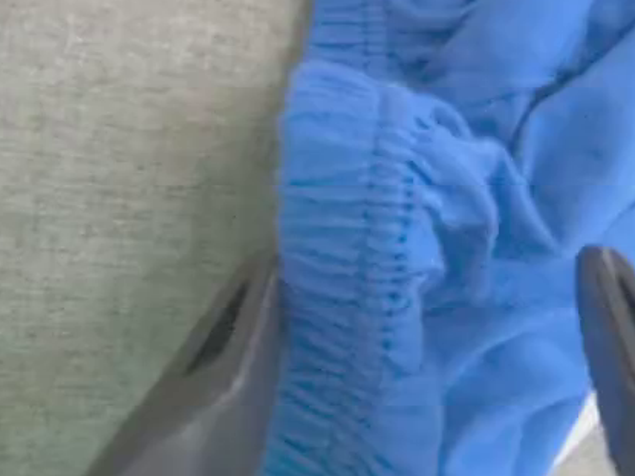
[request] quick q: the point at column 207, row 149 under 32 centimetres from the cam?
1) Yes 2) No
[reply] 1) Yes
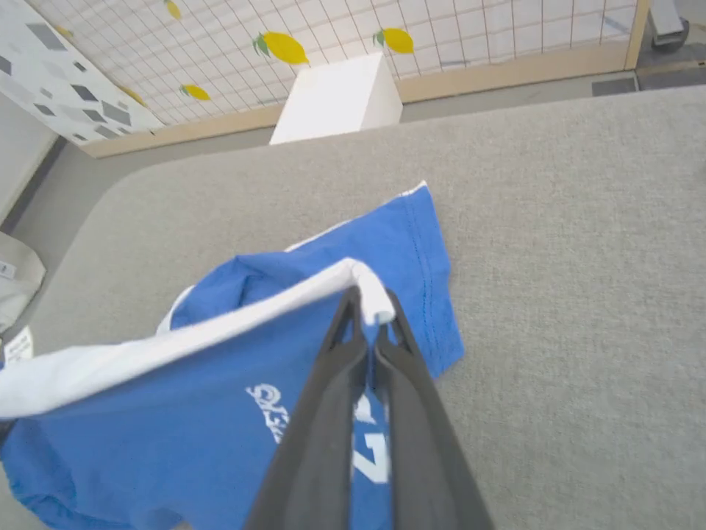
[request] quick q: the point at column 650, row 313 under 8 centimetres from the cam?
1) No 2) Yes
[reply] 1) No
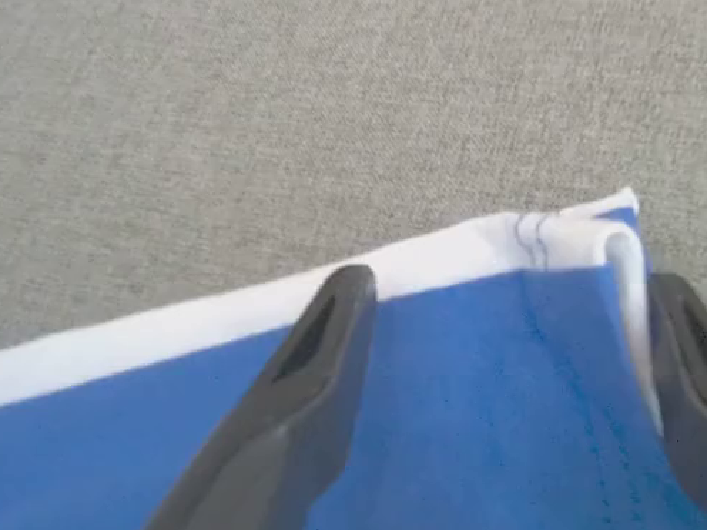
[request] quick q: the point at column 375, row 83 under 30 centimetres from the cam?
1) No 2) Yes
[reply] 2) Yes
